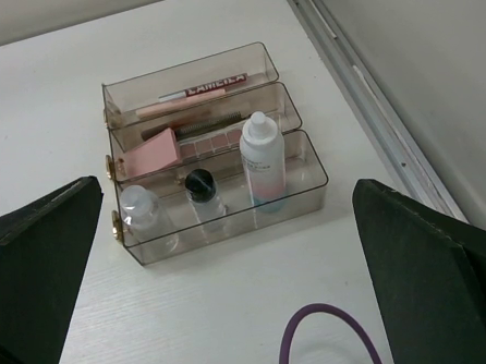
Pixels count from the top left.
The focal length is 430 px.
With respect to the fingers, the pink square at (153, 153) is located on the left.
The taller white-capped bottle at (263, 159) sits 263 millimetres from the gripper's fingertips.
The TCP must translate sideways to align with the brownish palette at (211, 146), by 17 millimetres to the left.
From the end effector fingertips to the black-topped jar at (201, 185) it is 286 millimetres.
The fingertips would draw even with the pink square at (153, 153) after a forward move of 244 millimetres.
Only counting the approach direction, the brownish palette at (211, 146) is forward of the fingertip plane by 255 millimetres.
